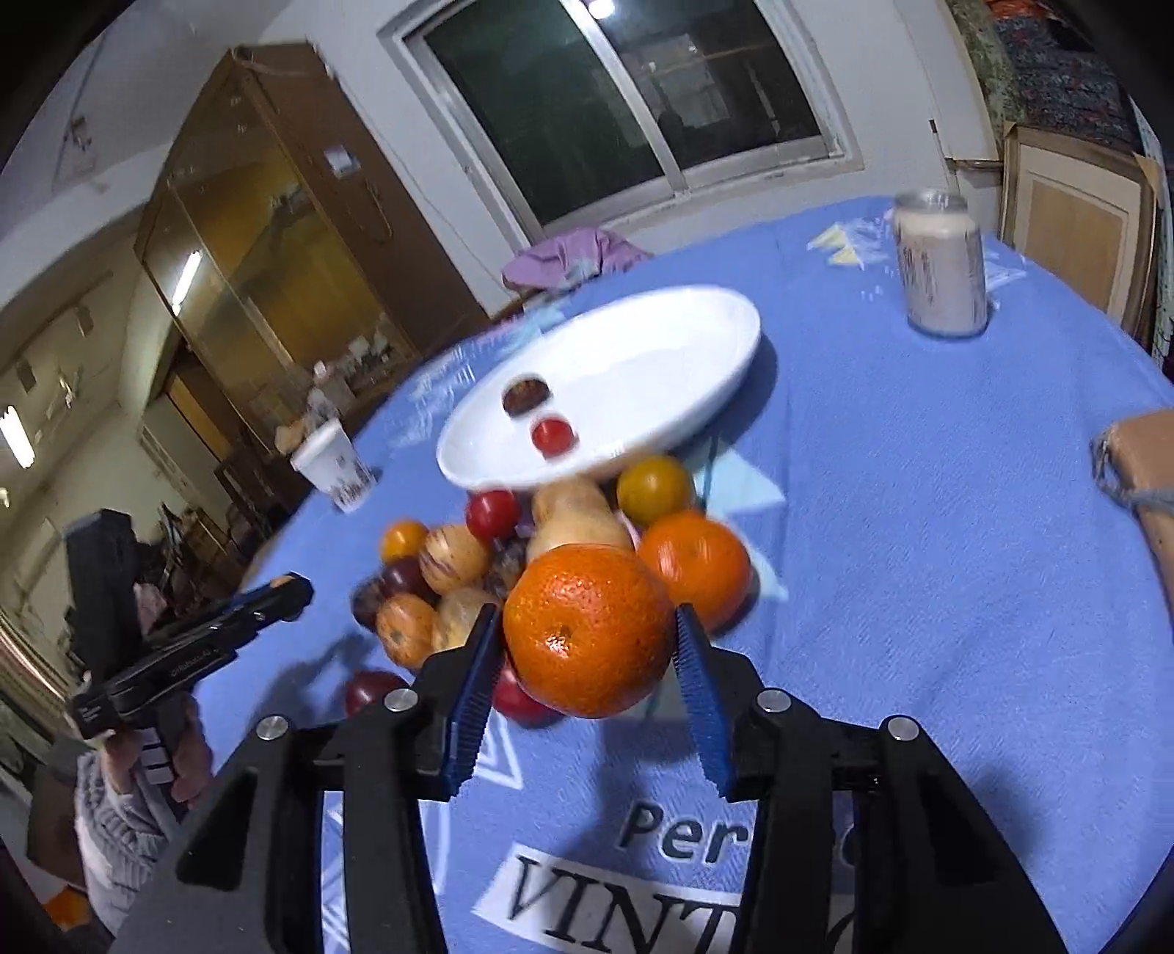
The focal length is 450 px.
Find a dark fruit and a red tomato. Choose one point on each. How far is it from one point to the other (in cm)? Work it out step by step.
Dark fruit: pixel (368, 687), depth ≈ 18.7 cm
Red tomato: pixel (491, 514), depth ≈ 22.5 cm
Difference across the image ≈ 10.1 cm
Depth difference = 22.5 − 18.7 = 3.8 cm
Distance = √(difference across the image² + depth difference²) = √(10.1² + 3.8²) = 10.8 cm
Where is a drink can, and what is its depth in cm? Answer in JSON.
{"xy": [939, 243], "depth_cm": 17.2}
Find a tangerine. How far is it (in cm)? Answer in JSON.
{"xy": [588, 617], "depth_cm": 10.5}
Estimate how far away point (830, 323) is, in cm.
28.5
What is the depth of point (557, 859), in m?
0.124
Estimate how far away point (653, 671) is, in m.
0.108
